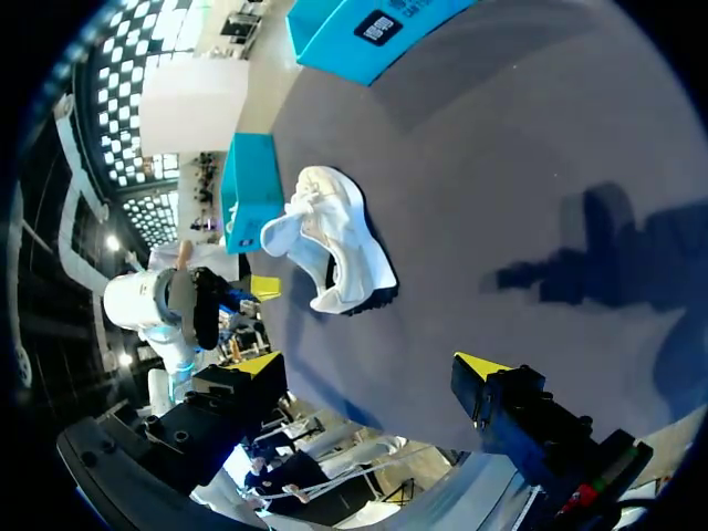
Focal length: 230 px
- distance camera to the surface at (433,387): 33 cm
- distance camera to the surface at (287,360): 86 cm
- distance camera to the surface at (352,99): 35 cm
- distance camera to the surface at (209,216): 609 cm
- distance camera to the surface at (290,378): 90 cm
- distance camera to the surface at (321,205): 35 cm
